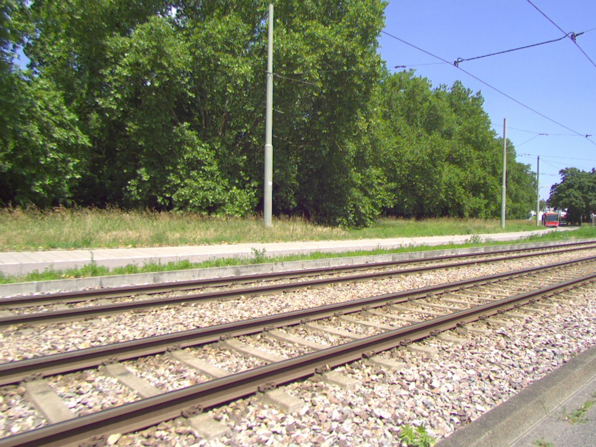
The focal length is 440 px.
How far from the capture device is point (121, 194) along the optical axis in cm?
2808

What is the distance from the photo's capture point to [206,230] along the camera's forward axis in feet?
53.2

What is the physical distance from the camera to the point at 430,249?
1562cm

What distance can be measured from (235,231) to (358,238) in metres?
6.17

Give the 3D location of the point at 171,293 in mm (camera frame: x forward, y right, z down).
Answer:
(7567, -2202, 1171)

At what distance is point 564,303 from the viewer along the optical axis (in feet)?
23.8

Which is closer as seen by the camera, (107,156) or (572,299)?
(572,299)

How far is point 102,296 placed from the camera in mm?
6903

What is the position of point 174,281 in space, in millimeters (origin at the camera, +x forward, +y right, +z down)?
(8597, -2444, 1105)

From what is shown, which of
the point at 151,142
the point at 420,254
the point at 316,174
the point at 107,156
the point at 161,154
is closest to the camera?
the point at 420,254

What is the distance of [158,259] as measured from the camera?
10.4m

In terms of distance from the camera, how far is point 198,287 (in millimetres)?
8122

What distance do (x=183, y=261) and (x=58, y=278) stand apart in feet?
7.91

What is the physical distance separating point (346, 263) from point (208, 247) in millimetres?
4378

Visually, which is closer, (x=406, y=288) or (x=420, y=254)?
(x=406, y=288)

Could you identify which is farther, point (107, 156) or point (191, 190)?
point (107, 156)

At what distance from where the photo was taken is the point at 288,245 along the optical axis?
15.5 meters

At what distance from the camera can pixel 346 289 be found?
7899 mm

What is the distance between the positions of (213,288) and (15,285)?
10.5ft

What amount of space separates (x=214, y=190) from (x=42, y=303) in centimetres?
1751

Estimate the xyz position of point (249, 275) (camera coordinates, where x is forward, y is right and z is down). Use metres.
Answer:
(9.62, -1.08, 1.10)

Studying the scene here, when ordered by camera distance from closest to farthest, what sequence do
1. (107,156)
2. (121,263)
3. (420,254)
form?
(121,263) → (420,254) → (107,156)

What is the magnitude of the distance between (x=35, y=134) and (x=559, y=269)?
791 inches
